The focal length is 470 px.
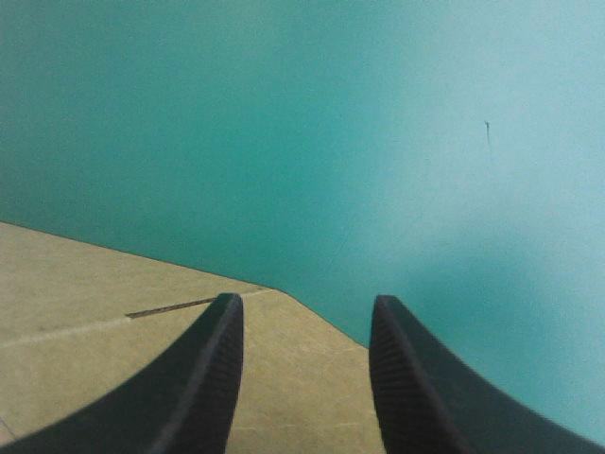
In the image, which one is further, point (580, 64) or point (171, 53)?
point (171, 53)

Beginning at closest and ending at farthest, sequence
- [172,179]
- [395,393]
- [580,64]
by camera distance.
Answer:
[395,393] < [580,64] < [172,179]

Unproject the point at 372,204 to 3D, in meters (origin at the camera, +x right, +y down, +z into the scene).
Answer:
(0.039, 0.000, 0.255)

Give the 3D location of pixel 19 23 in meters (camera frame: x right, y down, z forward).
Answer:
(-0.232, -0.150, 0.388)

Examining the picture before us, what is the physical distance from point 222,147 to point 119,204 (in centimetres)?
9.0

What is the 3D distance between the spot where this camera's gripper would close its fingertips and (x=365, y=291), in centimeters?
13.7

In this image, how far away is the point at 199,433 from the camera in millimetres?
79

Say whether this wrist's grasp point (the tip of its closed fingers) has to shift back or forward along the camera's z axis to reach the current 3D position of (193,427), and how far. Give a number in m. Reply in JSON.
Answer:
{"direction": "back", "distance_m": 0.050}

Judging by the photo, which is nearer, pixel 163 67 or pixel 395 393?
pixel 395 393

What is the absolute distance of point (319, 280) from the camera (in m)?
0.265

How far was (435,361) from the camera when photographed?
87 millimetres

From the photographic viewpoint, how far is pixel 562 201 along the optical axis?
0.730 feet

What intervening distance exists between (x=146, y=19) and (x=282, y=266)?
0.663ft

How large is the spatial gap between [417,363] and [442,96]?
0.189m

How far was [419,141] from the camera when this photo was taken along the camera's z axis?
24.8 cm

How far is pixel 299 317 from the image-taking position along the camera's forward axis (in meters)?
0.257

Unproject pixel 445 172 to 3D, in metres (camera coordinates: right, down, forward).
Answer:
(0.075, -0.017, 0.242)

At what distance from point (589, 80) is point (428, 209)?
95mm

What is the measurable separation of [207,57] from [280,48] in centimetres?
5.4

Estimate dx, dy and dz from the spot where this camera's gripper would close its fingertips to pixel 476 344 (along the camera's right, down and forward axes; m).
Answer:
(0.085, 0.036, 0.108)

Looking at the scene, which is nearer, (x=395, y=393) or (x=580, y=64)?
(x=395, y=393)

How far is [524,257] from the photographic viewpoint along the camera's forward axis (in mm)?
226

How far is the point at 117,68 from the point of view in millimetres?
340

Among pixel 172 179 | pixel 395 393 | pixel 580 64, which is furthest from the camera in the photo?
pixel 172 179

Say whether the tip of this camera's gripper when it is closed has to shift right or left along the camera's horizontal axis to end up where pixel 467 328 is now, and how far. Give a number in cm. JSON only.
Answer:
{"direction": "right", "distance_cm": 8.1}

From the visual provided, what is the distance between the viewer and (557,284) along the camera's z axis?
0.220 metres
